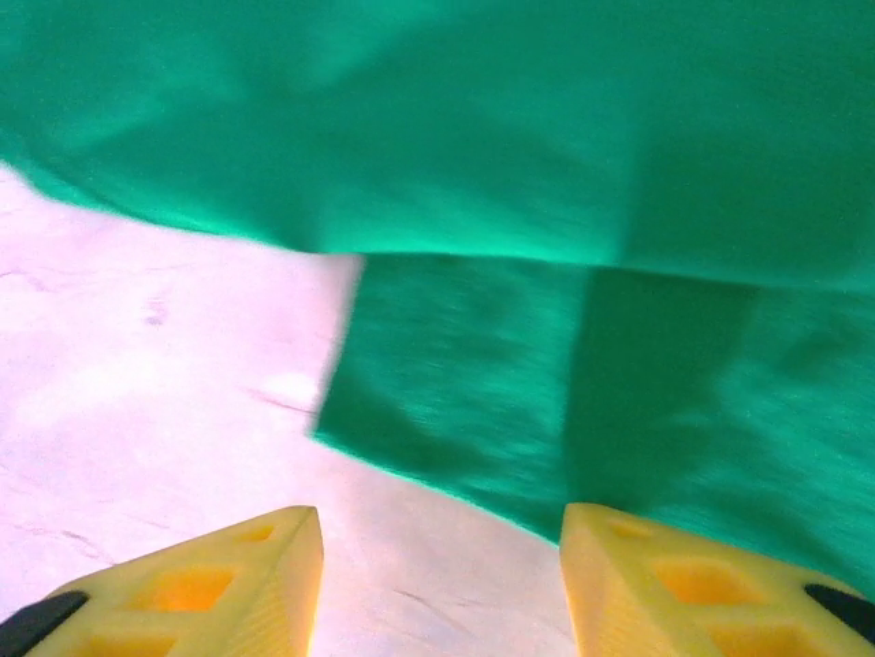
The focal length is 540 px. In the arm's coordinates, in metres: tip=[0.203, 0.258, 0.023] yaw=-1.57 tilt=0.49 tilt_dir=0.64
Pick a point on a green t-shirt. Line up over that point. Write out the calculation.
Green t-shirt: at (547, 397)
Spot straight below the gripper: (459, 505)
Offset right in the image ~ 0.017 m
Offset up in the image ~ 0.023 m
Image right, in the arm's axes = (cos(yaw), sin(yaw)) = (cos(-1.57), sin(-1.57)) = (0.001, -1.000)
Image up, in the arm's axes = (-sin(yaw), cos(yaw)) = (1.000, 0.001)
Move = offset right * image right + offset up * image up = 0.017 * (0.001, -1.000) + 0.023 * (1.000, 0.001) = (0.023, -0.017) m
New position = tip + move = (0.203, 0.258) + (0.023, -0.017) = (0.226, 0.241) m
Length of the move = sqrt(0.023**2 + (-0.017)**2) = 0.029 m
Lined up to begin with (within 0.02 m)? 0.029 >= 0.02, so no
